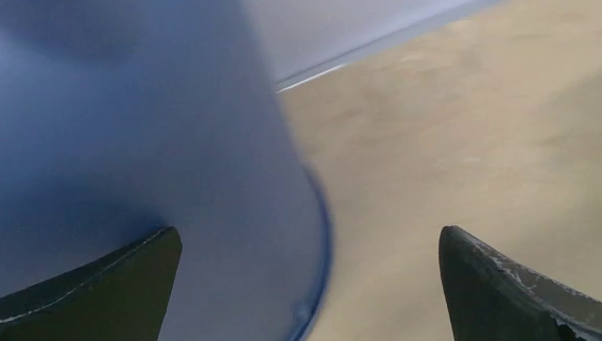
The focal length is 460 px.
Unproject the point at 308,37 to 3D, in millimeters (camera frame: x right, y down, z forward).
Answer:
(7, -123, 422)

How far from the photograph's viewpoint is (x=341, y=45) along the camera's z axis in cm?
44.1

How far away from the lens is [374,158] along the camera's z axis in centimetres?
38.0

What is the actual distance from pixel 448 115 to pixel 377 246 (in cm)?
13.7

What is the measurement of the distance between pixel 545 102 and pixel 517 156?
65mm

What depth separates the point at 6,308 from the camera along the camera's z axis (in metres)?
0.085

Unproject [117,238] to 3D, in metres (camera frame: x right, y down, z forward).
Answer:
(-0.053, 0.019, 0.135)

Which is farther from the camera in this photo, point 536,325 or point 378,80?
point 378,80

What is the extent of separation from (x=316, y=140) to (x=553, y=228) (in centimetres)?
20.0

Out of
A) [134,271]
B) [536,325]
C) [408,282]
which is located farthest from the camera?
[408,282]

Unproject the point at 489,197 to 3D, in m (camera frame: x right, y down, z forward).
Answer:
(0.148, 0.021, 0.348)

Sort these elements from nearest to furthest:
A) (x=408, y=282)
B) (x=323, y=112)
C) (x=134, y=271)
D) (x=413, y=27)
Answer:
(x=134, y=271)
(x=408, y=282)
(x=323, y=112)
(x=413, y=27)

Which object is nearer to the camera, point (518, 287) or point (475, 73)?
point (518, 287)

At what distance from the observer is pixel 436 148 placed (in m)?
0.376

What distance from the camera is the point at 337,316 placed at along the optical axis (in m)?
0.319

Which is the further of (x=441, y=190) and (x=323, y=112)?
(x=323, y=112)

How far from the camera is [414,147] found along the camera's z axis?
38.0cm

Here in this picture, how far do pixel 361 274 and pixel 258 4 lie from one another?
230 mm

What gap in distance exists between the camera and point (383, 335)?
30.8cm

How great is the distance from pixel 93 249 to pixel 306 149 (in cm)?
27.3

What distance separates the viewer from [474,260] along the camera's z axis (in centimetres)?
11.2

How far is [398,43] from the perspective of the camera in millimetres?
442

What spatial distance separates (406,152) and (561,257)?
0.140 meters
